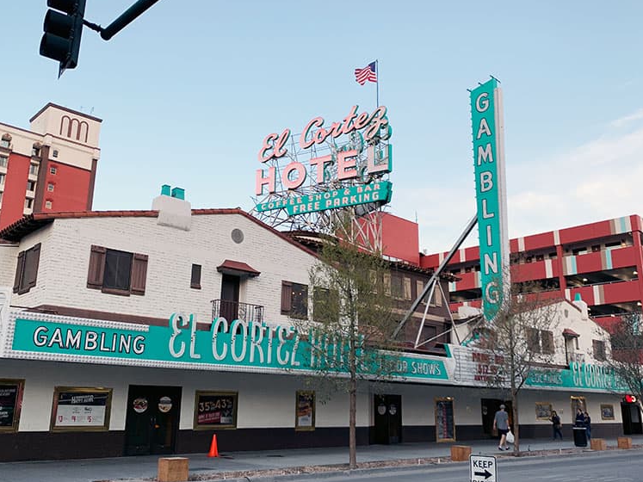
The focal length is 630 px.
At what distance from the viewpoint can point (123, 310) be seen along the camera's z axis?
69.2ft

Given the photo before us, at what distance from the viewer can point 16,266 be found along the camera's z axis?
22.7 meters

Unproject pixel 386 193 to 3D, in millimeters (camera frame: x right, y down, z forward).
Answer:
(3755, -2745, 36037)

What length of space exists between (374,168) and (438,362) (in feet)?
45.6

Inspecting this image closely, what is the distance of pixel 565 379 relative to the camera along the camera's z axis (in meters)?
34.8

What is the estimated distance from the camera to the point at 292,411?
25.3 meters

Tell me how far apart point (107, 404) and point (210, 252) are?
21.7 feet

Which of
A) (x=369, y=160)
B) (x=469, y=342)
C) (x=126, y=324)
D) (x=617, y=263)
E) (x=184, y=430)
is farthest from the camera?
(x=617, y=263)

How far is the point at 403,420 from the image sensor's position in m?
30.5

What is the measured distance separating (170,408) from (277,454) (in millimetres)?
4252

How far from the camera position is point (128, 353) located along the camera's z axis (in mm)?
18571

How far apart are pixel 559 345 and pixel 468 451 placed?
16847mm

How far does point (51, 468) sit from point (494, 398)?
25.6m

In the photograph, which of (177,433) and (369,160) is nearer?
(177,433)

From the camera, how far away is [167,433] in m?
21.9

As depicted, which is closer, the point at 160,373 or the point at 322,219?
the point at 160,373

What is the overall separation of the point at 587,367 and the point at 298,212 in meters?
19.8

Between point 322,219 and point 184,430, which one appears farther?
point 322,219

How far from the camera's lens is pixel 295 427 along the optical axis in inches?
996

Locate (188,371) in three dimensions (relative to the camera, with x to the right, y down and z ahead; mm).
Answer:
(-4736, 4628, 22193)

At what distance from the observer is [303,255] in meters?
27.0

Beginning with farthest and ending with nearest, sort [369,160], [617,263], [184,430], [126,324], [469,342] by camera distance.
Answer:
1. [617,263]
2. [369,160]
3. [469,342]
4. [184,430]
5. [126,324]

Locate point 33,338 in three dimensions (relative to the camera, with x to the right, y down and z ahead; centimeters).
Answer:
(-779, 264, 1685)
